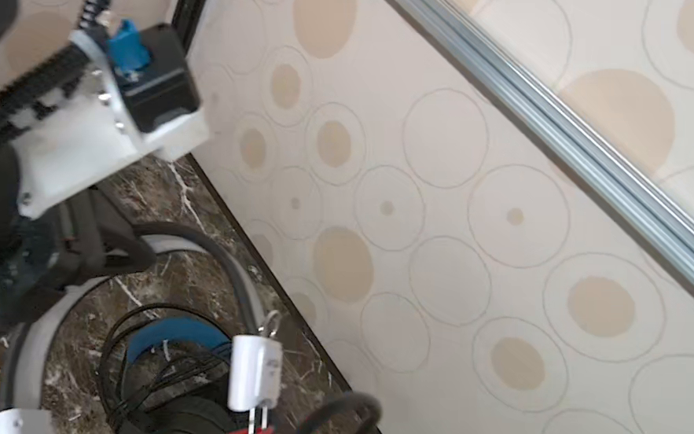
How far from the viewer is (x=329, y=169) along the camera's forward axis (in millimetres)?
735

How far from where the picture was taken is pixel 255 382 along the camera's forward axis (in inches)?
10.17

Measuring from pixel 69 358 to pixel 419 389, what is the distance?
43.8cm

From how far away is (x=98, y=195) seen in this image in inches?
9.82

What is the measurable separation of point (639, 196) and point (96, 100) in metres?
0.448

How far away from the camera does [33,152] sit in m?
0.213

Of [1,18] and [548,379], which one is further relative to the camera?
[548,379]

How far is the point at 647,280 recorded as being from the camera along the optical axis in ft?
1.751

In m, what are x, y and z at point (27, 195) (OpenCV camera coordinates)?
(-0.140, -0.009, 0.212)

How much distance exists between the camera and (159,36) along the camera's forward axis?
0.215 meters

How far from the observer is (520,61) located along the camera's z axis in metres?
0.562

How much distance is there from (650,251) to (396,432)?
0.387 meters

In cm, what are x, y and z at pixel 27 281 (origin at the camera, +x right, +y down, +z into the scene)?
(-13.9, 2.6, 20.9)

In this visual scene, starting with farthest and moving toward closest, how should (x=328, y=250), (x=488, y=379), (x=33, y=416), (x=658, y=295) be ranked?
(x=328, y=250)
(x=488, y=379)
(x=658, y=295)
(x=33, y=416)

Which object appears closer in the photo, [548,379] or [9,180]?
[9,180]

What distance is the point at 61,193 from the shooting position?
0.701ft

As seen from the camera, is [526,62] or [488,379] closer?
[526,62]

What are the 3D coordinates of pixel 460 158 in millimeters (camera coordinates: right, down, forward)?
(119, -60, 620)

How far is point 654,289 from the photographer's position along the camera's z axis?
1.745 feet

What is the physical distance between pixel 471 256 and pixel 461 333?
0.092 m

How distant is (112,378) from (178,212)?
279mm

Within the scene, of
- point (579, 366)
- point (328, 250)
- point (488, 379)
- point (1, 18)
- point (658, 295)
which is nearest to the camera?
point (1, 18)

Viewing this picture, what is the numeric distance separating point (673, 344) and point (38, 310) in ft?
1.751
